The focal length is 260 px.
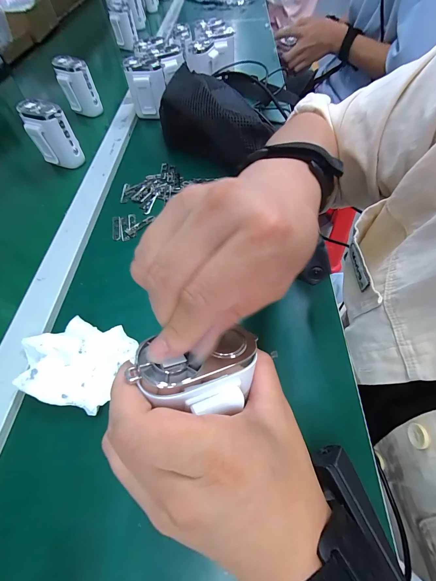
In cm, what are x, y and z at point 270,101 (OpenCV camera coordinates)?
(9.5, -34.1, 47.2)

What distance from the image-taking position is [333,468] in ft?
0.526

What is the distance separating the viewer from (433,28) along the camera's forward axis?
504 millimetres

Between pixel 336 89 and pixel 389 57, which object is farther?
pixel 336 89

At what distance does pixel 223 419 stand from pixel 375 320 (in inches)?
5.98

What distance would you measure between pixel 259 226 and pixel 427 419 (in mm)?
175

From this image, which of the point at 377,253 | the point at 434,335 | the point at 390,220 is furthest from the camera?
the point at 377,253

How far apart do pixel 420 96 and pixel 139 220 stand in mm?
305

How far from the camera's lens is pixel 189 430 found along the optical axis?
0.349 feet

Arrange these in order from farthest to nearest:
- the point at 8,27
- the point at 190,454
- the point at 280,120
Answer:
1. the point at 8,27
2. the point at 280,120
3. the point at 190,454

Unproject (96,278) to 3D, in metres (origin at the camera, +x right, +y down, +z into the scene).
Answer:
(-0.143, -0.014, 0.308)

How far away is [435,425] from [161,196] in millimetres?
377

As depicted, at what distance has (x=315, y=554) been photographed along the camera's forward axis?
112mm

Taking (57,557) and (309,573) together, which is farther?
(57,557)

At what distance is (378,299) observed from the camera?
0.199 m

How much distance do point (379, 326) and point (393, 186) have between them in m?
0.119

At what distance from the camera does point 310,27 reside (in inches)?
24.43

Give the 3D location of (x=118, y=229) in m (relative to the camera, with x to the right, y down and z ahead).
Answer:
(-0.132, -0.081, 0.348)

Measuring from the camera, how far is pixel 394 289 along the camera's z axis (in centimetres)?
19.2

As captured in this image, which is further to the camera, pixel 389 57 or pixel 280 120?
pixel 389 57

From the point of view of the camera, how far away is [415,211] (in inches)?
7.94

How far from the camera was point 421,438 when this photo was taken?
0.170m

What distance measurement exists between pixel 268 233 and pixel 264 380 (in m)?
0.090
